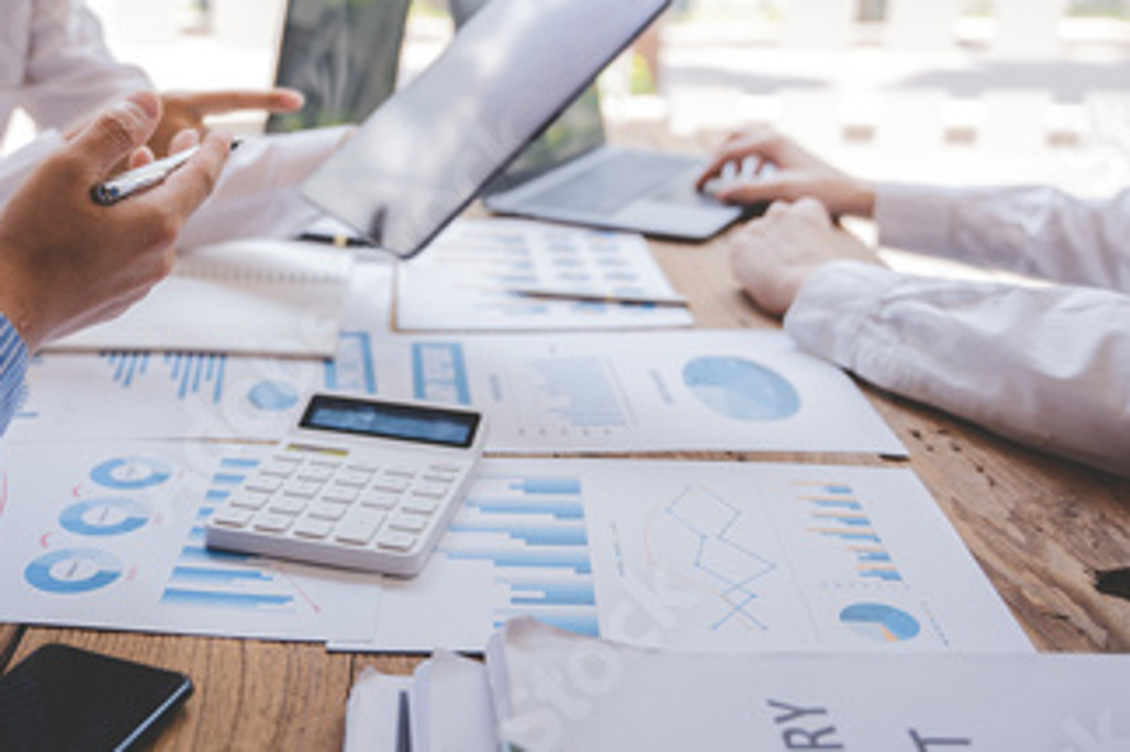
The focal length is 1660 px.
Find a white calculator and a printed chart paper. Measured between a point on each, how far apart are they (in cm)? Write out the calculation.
White calculator: pixel (355, 487), depth ≈ 76.4 cm
Printed chart paper: pixel (785, 561), depth ≈ 72.5 cm
Offset across the image ≈ 19.1 cm
Depth offset = 76.4 - 72.5 = 3.9 cm
Distance = √(offset across the image² + depth offset²) = √(19.1² + 3.9²) = 19.5 cm
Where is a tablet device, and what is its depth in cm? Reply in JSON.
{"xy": [481, 103], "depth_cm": 101.0}
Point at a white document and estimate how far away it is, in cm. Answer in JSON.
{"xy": [641, 393], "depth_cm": 90.2}
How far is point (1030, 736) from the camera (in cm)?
58.9
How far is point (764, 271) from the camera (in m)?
1.05
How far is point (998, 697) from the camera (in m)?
0.61
